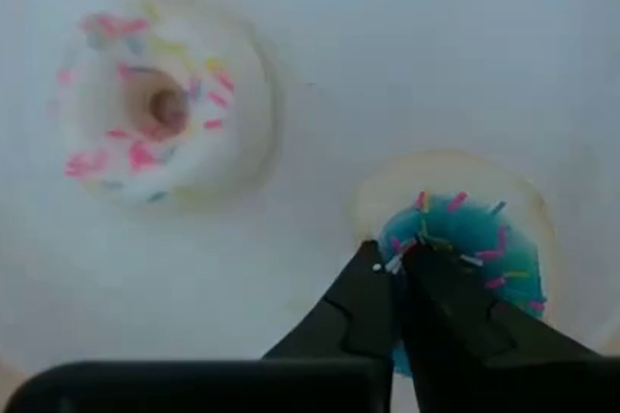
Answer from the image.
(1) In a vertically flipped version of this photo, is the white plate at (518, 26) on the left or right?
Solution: right
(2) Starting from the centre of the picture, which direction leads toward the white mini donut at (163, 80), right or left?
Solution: left
